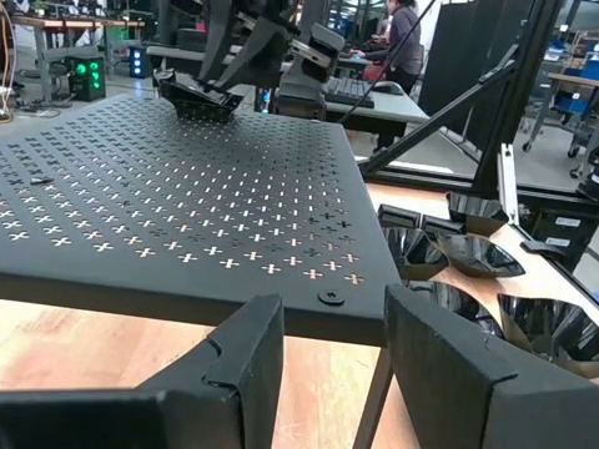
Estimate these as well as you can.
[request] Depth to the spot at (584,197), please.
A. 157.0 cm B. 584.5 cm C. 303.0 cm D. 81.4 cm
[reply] D
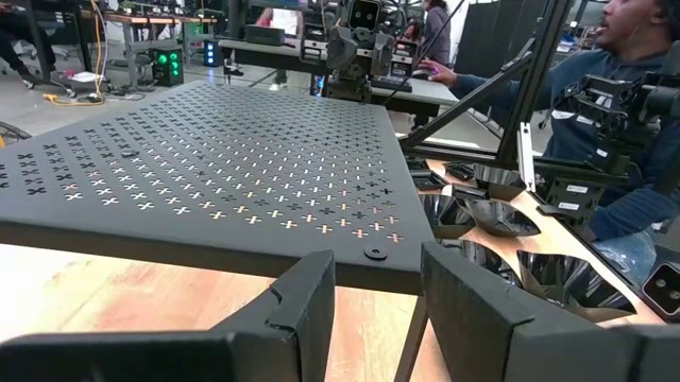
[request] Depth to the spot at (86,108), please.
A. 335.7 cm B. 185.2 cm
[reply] A
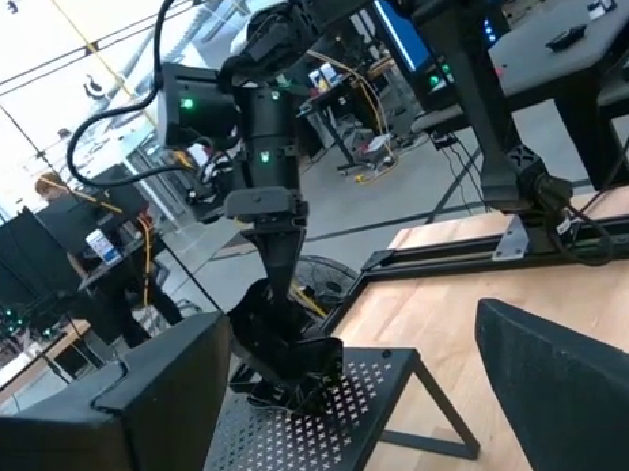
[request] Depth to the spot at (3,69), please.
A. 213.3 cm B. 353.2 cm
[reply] B
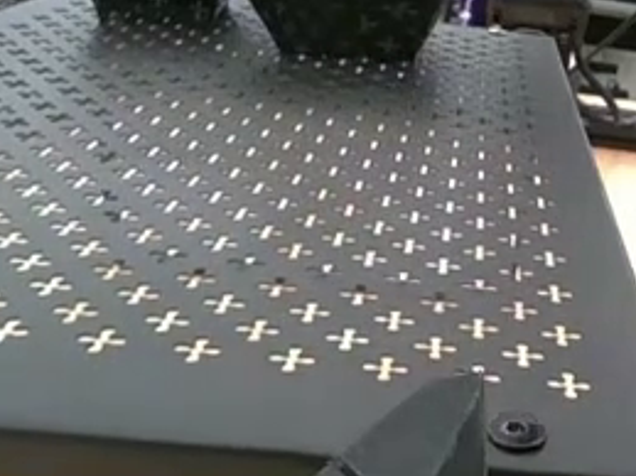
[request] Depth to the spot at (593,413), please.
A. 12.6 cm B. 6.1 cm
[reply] A
